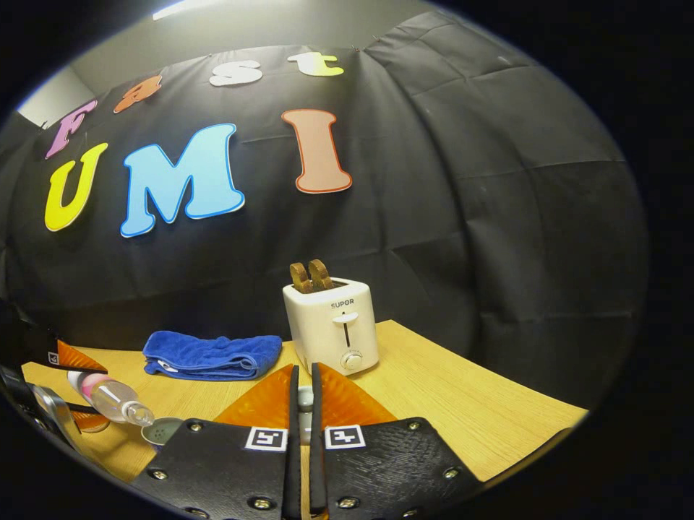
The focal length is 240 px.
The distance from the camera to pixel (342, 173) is 60.2 centimeters.
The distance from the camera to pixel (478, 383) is 25.1 centimeters.
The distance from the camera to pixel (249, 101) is 50.6 centimeters.
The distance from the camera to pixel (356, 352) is 33.4 centimeters.
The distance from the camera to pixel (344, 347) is 33.0 centimeters.
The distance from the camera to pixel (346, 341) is 33.1 centimeters.
